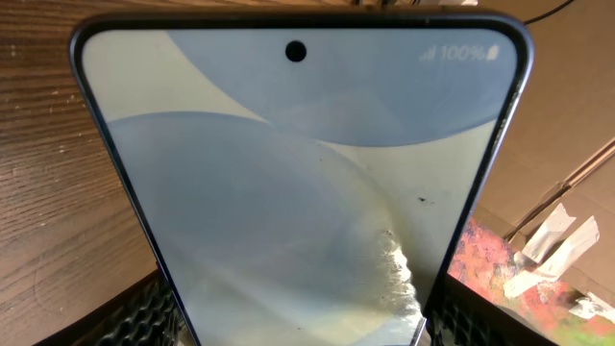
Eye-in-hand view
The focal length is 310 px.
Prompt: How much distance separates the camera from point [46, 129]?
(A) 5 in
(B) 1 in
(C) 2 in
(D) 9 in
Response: A

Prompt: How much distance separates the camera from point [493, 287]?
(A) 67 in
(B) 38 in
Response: B

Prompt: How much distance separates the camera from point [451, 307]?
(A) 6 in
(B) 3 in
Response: B

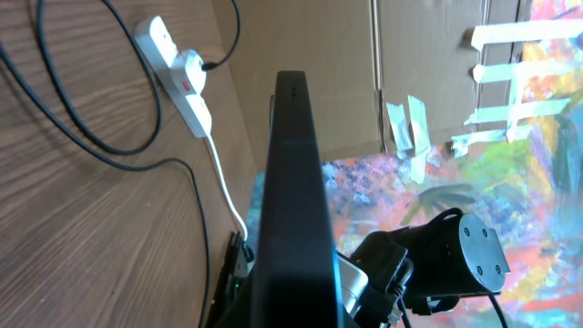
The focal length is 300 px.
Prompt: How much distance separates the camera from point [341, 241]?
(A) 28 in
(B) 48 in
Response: B

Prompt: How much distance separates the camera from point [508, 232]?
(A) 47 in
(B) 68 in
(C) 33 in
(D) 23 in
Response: A

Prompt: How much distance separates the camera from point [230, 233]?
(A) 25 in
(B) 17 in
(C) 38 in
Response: A

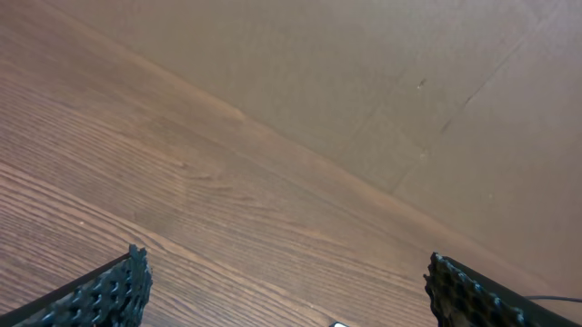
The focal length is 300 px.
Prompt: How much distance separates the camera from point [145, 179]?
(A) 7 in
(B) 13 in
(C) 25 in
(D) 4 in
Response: B

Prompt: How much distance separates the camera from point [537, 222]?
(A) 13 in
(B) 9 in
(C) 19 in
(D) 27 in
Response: D

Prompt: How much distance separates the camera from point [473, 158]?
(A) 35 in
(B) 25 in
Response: B

